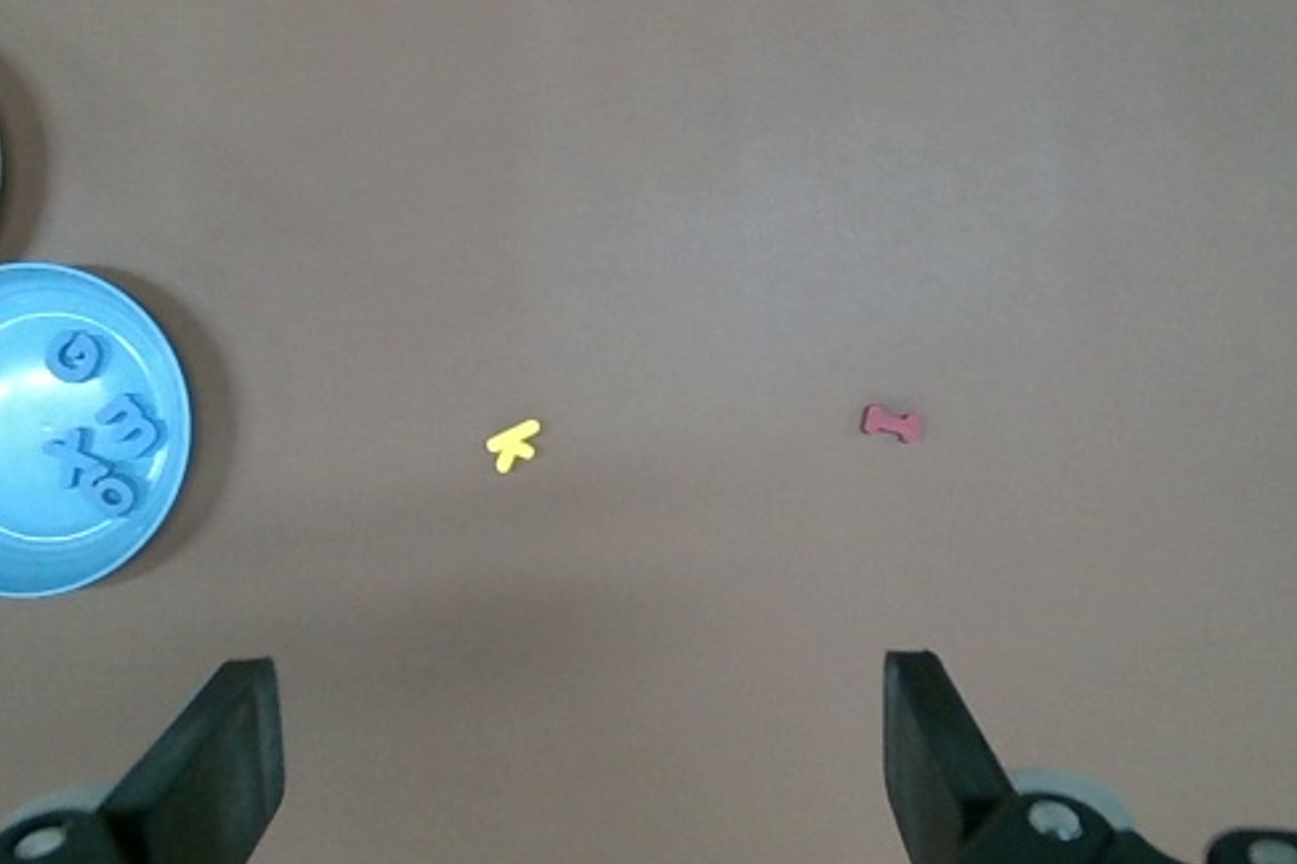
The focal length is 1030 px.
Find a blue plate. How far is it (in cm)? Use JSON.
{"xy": [27, 405], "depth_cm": 62.7}
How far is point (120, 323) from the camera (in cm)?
62.1
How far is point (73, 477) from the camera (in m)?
0.62
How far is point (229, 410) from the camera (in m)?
0.63
